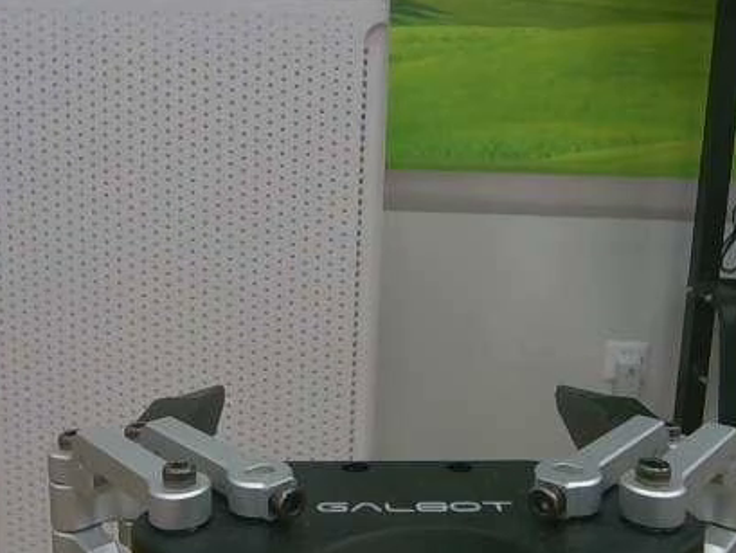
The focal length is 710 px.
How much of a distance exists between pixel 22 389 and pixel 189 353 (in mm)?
258

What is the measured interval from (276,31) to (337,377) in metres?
0.47

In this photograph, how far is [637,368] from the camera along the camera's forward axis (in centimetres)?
149.8

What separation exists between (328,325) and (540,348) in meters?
0.69

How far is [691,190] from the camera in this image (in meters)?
1.44

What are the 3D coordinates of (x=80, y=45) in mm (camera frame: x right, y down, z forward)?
(-385, -308, 918)

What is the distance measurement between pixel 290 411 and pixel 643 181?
88.5 cm

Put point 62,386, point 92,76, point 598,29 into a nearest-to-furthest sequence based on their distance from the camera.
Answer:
point 92,76 → point 62,386 → point 598,29

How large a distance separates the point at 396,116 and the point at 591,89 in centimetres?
39.3

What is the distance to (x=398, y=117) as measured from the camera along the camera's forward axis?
56.41 inches

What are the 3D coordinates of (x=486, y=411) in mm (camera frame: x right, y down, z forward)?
(256, 291, 1557)

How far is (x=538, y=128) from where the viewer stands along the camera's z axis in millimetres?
1427

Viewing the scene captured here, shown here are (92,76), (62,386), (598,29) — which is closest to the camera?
(92,76)

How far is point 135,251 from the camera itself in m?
0.97

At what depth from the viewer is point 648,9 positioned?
1.37 metres

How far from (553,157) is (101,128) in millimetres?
891

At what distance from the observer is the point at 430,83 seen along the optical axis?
1.42 metres

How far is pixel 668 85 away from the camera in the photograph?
55.09 inches

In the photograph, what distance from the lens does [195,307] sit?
985 mm

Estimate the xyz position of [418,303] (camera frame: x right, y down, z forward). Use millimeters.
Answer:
(106, 56, 1513)

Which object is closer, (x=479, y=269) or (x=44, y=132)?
(x=44, y=132)

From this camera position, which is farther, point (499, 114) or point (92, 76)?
point (499, 114)

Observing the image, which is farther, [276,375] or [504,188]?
[504,188]
